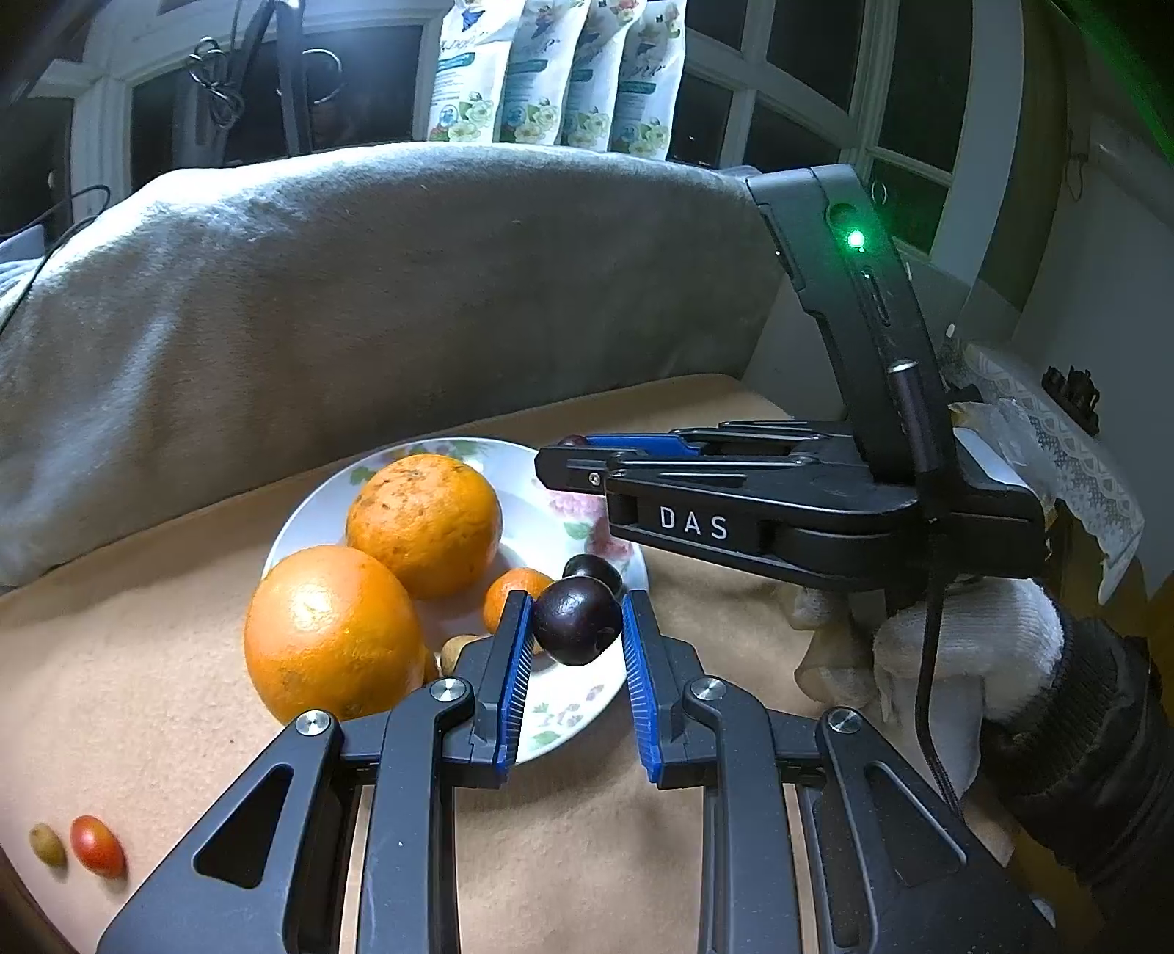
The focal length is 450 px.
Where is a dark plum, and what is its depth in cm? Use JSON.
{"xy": [578, 618], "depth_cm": 11.0}
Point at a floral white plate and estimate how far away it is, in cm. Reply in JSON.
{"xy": [544, 514], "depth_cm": 23.6}
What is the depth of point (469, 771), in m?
0.065
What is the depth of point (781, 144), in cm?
104.8
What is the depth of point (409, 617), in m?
0.132
